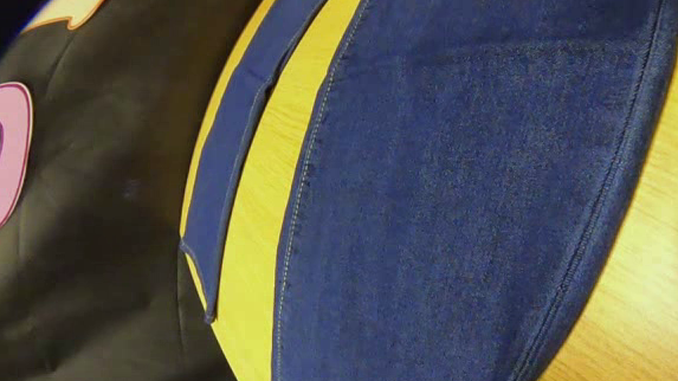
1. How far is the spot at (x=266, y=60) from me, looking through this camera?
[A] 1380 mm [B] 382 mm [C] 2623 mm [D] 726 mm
[B]
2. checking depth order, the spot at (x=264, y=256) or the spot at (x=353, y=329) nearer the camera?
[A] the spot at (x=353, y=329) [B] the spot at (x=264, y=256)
[A]
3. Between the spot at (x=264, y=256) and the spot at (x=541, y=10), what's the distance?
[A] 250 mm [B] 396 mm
[A]
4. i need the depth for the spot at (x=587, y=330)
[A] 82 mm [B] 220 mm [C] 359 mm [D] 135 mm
[A]
